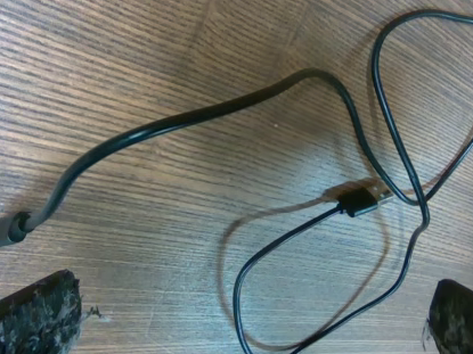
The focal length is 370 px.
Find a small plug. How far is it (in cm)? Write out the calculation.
Location: (7, 232)
Edge pixels: (4, 216), (12, 243)
Size in pixels = sqrt((12 - 4)**2 + (243 - 216)**2) = 28 px
Physical size ~ 1.1 cm
Distance from the camera = focal length * physical size / size in pixels = 370 * 1.1 / 28 = 14.5 cm
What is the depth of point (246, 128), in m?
0.164
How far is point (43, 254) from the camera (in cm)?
14.8
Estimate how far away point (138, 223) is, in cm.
16.0
